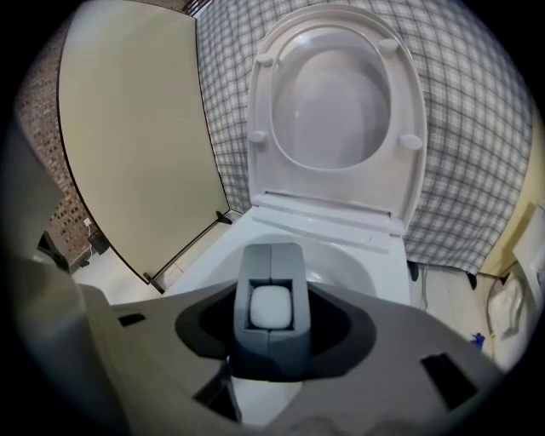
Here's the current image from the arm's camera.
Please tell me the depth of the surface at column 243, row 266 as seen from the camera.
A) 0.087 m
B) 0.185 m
A
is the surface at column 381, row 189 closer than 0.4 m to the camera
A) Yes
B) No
A
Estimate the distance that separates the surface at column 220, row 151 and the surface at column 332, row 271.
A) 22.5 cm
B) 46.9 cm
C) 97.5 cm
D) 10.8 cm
C
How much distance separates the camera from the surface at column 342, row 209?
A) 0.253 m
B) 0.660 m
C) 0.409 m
A
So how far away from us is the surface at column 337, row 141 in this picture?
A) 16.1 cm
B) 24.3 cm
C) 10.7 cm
B
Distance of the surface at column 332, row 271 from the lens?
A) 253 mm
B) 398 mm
A
